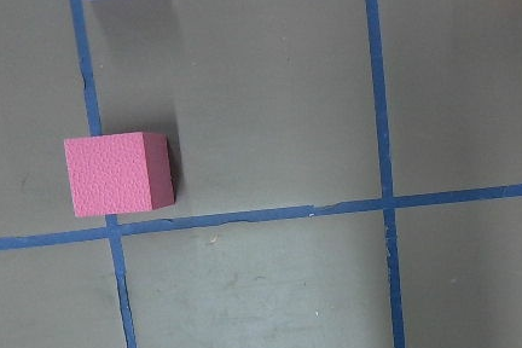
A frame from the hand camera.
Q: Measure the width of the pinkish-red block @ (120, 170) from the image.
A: 7.6 centimeters
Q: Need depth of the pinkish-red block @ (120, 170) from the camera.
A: 42.3 centimeters
